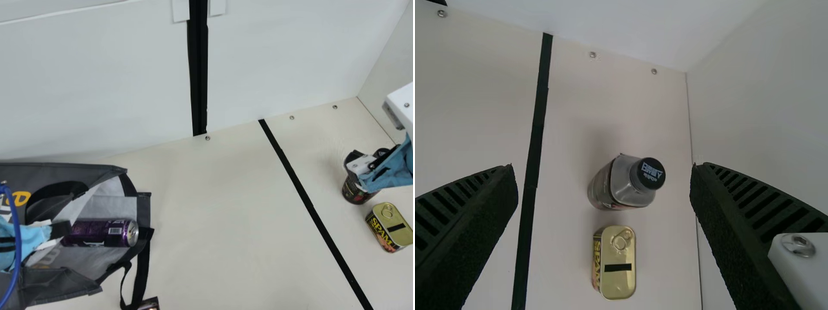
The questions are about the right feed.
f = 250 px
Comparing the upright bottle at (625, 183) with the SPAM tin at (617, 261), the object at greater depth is the SPAM tin.
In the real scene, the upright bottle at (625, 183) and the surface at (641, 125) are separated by 21.9 centimeters, point to point.
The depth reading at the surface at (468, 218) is 7.7 centimeters.
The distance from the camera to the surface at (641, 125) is 50.3 centimeters.
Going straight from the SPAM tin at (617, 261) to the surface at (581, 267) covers 6.2 centimeters.
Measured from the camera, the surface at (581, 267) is 38.9 centimeters away.
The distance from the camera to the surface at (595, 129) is 46.3 centimeters.
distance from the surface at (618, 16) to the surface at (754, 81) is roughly 25.5 centimeters
